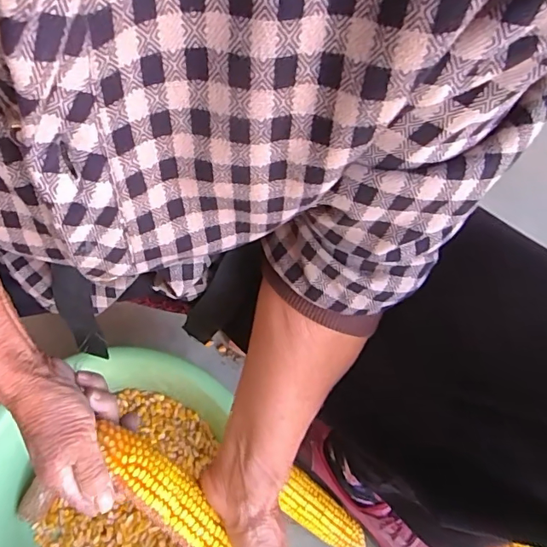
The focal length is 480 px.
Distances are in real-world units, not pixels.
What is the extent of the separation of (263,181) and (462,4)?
89 millimetres

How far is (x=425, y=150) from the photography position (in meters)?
0.198

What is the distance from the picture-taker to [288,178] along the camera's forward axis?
0.191 m

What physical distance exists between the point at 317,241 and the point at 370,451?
0.504 feet

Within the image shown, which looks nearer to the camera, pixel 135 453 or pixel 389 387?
pixel 389 387

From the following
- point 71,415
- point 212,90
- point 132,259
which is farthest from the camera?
point 71,415

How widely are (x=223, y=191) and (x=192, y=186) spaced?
13mm

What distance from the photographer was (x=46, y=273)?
343 mm

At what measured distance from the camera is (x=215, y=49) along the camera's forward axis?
144 millimetres

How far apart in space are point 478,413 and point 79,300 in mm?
260

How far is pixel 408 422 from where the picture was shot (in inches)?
12.39

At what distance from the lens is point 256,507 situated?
37.4 centimetres

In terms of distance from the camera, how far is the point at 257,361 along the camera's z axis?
1.132 ft

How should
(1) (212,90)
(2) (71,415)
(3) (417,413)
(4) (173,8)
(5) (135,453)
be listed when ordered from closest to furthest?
(4) (173,8)
(1) (212,90)
(3) (417,413)
(2) (71,415)
(5) (135,453)

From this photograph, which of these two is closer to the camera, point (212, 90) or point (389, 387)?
point (212, 90)

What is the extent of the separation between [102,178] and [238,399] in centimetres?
24.3

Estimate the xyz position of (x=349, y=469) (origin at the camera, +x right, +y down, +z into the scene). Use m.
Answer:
(0.080, 0.218, 0.575)

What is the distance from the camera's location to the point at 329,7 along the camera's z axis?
0.435 feet

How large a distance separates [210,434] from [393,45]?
0.610 meters

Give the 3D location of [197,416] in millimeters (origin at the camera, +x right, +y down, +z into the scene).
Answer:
(-108, 192, 663)

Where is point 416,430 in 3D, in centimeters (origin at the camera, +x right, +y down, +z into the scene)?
(8.3, 9.3, 31.1)

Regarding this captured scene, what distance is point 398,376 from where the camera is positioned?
31.9cm

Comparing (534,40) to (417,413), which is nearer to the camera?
(534,40)
